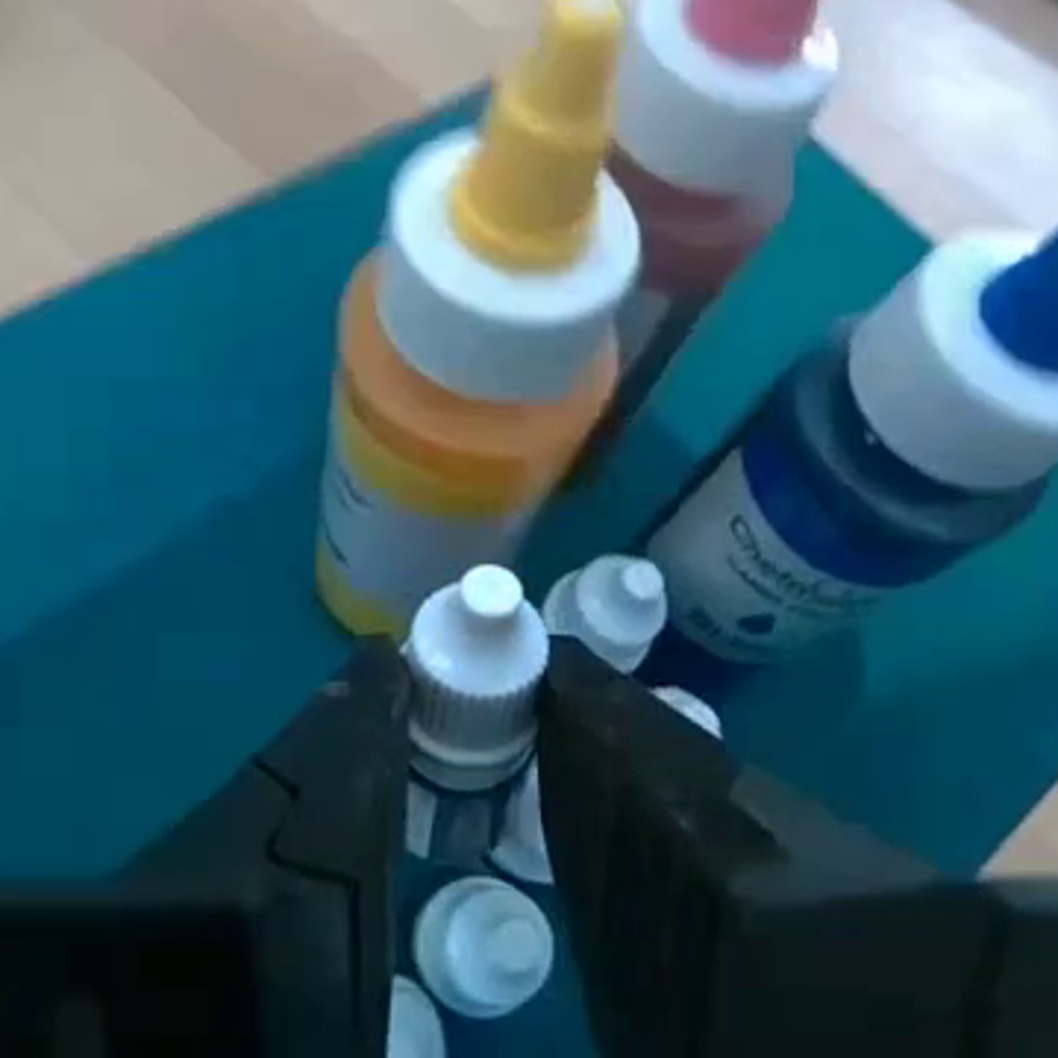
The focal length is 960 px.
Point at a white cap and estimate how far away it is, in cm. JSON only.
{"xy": [486, 936], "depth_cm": 12.3}
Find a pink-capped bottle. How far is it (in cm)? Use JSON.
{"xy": [727, 63], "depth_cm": 11.6}
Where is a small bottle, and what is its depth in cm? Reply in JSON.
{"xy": [889, 456], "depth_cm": 11.7}
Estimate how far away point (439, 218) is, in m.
0.10
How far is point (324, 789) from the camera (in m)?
0.07
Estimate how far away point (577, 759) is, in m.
0.09
